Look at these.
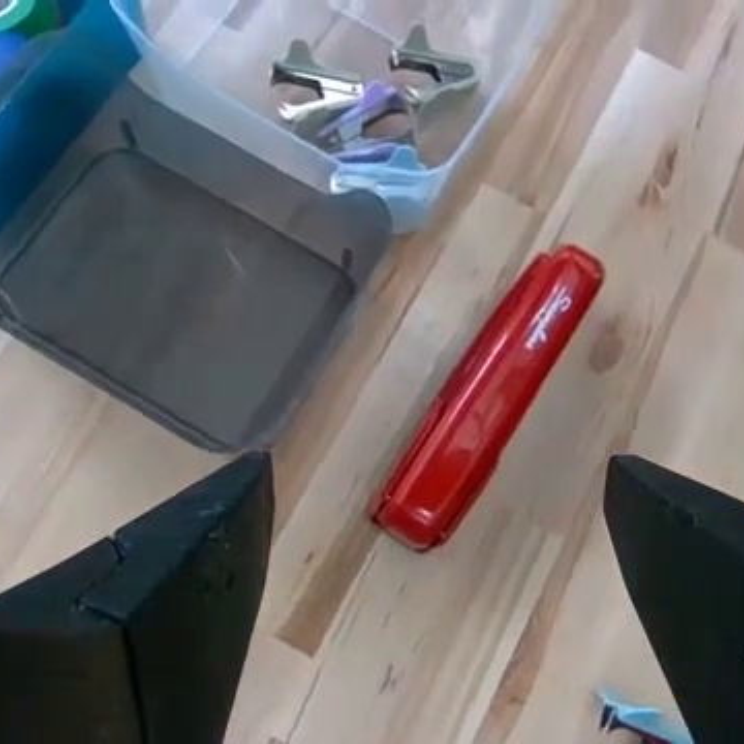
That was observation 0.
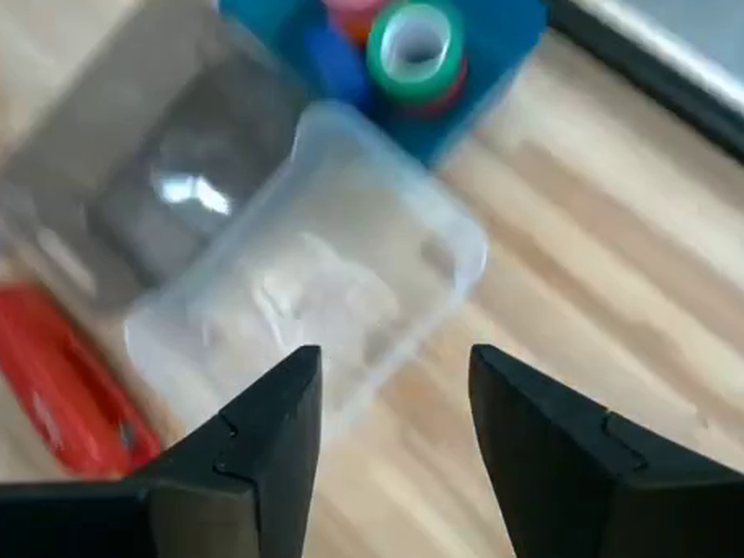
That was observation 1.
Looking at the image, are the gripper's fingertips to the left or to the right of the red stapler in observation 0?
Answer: left
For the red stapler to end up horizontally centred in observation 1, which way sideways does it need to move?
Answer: right
